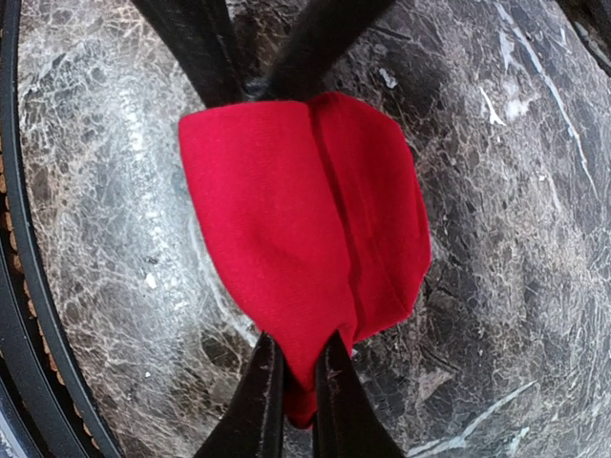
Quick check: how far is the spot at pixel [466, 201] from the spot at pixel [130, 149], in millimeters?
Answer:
117
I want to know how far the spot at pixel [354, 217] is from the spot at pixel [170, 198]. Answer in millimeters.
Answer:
57
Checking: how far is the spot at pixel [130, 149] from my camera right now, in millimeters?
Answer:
95
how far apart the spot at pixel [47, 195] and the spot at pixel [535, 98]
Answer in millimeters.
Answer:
200
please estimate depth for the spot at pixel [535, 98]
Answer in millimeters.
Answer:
110
